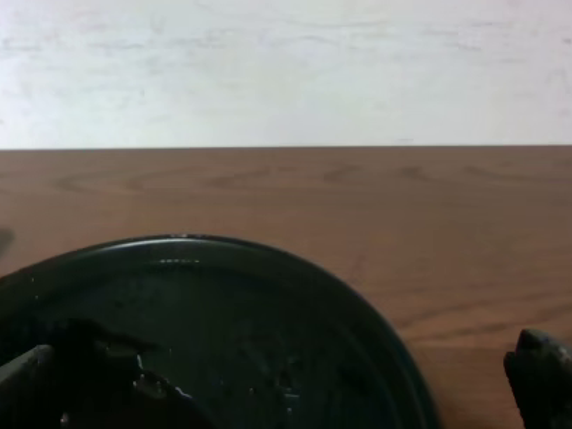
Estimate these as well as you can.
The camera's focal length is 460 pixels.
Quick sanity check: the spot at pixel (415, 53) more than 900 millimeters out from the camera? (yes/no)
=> no
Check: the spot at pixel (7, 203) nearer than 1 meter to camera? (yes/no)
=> yes
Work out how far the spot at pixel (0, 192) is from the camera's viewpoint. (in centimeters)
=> approximately 52.6 centimeters
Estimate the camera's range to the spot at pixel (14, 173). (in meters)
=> approximately 0.569 meters
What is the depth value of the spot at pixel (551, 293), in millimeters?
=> approximately 358 millimeters
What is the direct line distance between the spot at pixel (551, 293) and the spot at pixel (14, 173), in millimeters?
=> approximately 604 millimeters
